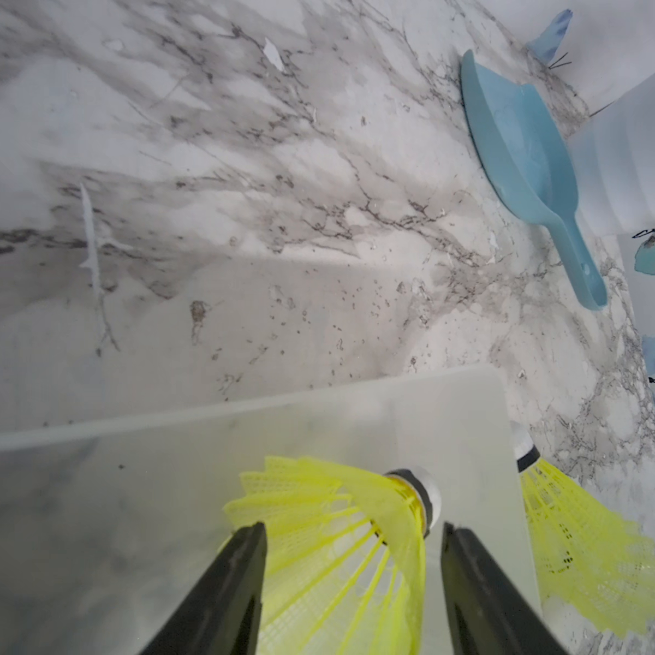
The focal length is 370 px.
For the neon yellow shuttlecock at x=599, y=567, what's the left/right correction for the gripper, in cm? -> right 13.3
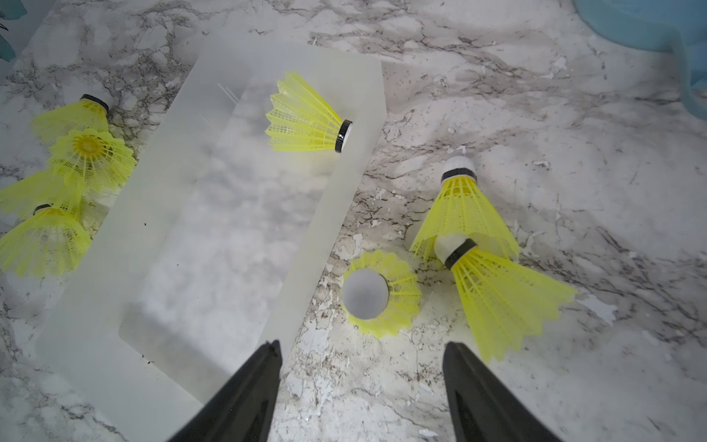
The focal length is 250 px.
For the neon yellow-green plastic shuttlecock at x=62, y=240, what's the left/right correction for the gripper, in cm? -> left 31.8
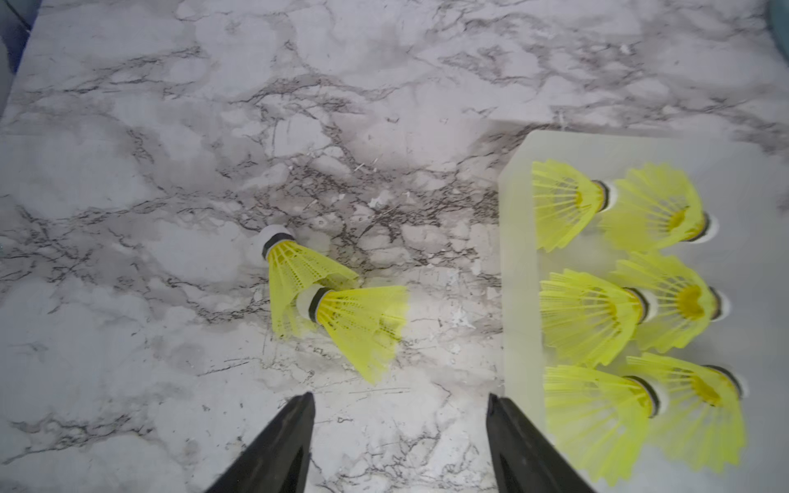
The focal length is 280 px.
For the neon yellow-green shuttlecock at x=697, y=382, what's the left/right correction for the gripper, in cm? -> right 21.3
